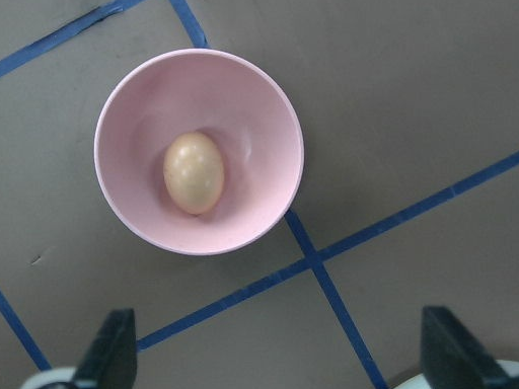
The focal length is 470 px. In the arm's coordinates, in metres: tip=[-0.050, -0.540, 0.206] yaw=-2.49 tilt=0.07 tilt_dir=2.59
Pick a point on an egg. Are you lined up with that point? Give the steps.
Egg: at (194, 168)
Going straight down, the gripper lands at: (250, 187)
Gap right in the image: about -0.039 m
Gap up in the image: about 0.018 m
Image right, in the arm's axes = (cos(yaw), sin(yaw)) = (cos(-2.49), sin(-2.49)) = (-0.795, -0.606)
Image up, in the arm's axes = (-sin(yaw), cos(yaw)) = (0.606, -0.795)
Move = gap right * image right + gap up * image up = -0.039 * (-0.795, -0.606) + 0.018 * (0.606, -0.795) = (0.042, 0.009) m
New position = tip + move = (-0.050, -0.540) + (0.042, 0.009) = (-0.008, -0.531) m
Distance to move = sqrt(0.042^2 + 0.009^2) = 0.043 m
Lined up (within 0.02 m)? 0.043 >= 0.02, so no
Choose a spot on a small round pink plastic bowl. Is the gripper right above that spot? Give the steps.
Small round pink plastic bowl: at (212, 92)
Going straight down, the gripper lands at: (250, 187)
Gap right in the image: about -0.026 m
Gap up in the image: about 0.069 m
Image right, in the arm's axes = (cos(yaw), sin(yaw)) = (cos(-2.49), sin(-2.49)) = (-0.795, -0.606)
Image up, in the arm's axes = (-sin(yaw), cos(yaw)) = (0.606, -0.795)
Move = gap right * image right + gap up * image up = -0.026 * (-0.795, -0.606) + 0.069 * (0.606, -0.795) = (0.062, -0.039) m
New position = tip + move = (-0.050, -0.540) + (0.062, -0.039) = (0.012, -0.579) m
Distance to move = sqrt(0.062^2 + (-0.039)^2) = 0.073 m
Lined up (within 0.02 m)? 0.073 >= 0.02, so no
